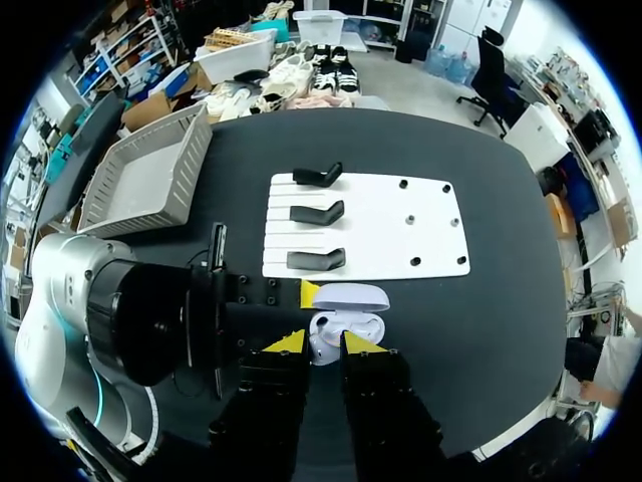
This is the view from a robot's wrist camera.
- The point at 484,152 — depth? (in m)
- The point at 484,152 appears at a camera distance of 0.347 meters.
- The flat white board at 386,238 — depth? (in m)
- The flat white board at 386,238 appears at a camera distance of 0.278 meters.
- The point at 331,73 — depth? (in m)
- The point at 331,73 appears at a camera distance of 0.653 meters.
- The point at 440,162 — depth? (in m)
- The point at 440,162 appears at a camera distance of 0.328 meters.
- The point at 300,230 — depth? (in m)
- The point at 300,230 appears at a camera distance of 0.280 meters.
